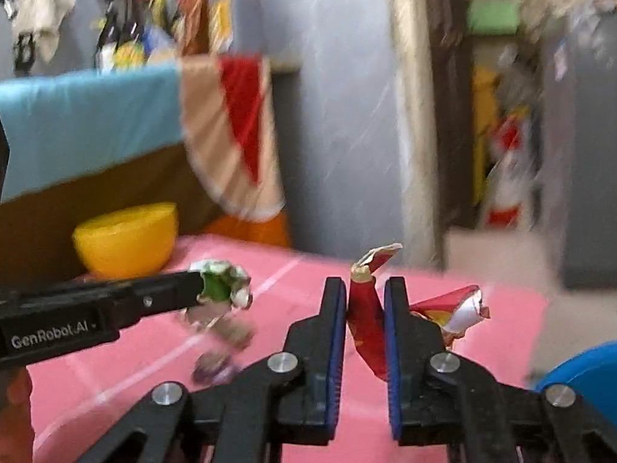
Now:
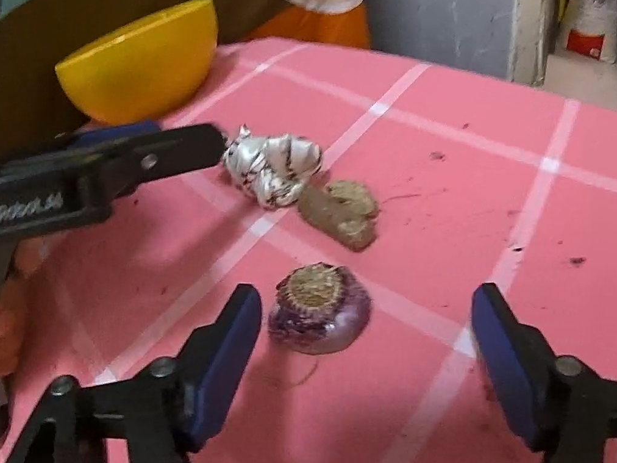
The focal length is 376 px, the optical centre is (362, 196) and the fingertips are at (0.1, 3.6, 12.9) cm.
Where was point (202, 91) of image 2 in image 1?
[165, 269]
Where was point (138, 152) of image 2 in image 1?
[137, 294]
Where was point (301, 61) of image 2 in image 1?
[230, 255]
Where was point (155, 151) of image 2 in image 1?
[150, 294]
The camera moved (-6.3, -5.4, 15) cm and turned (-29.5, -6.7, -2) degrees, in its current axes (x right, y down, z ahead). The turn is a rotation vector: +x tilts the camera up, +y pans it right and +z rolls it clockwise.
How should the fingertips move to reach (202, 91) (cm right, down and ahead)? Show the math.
Match in image 1: (165, 269)
Lens distortion: too large to triangulate
Estimated depth ≈ 25.7 cm
Right of the camera ≈ -12.0 cm
Down from the camera ≈ -7.9 cm
Offset = (right, down, depth) - fingertips = (-12.0, -7.9, 25.7) - (0.1, 3.6, 12.9) = (-12.1, -11.5, 12.8) cm
Would the fingertips close on that exact spot? no
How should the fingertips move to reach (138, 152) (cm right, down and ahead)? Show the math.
Match in image 1: (137, 294)
Lens distortion: too large to triangulate
Estimated depth ≈ 11.2 cm
Right of the camera ≈ -7.7 cm
Down from the camera ≈ -1.5 cm
Offset = (right, down, depth) - fingertips = (-7.7, -1.5, 11.2) - (0.1, 3.6, 12.9) = (-7.8, -5.1, -1.7) cm
Would the fingertips close on that exact spot? no
